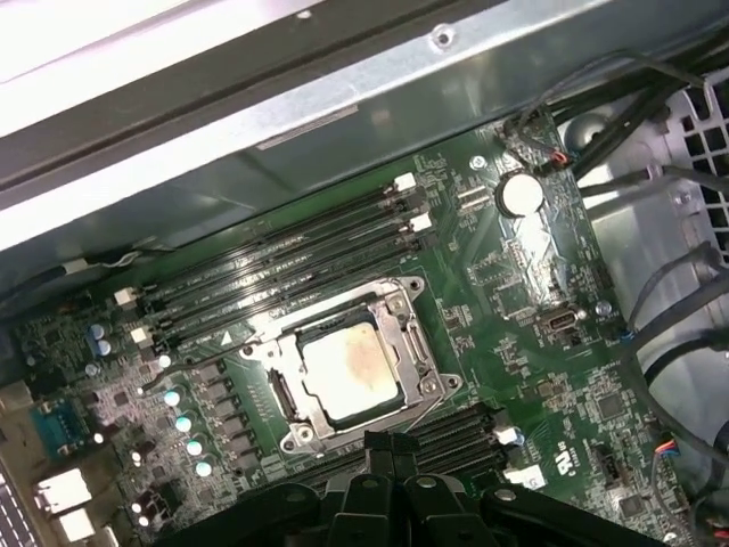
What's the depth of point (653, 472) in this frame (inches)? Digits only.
9.5
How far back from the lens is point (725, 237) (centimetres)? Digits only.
23.7
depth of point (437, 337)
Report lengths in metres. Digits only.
0.242
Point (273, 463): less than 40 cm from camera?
yes
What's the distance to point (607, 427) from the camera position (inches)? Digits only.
9.7
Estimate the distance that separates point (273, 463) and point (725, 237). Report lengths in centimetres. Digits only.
27.2
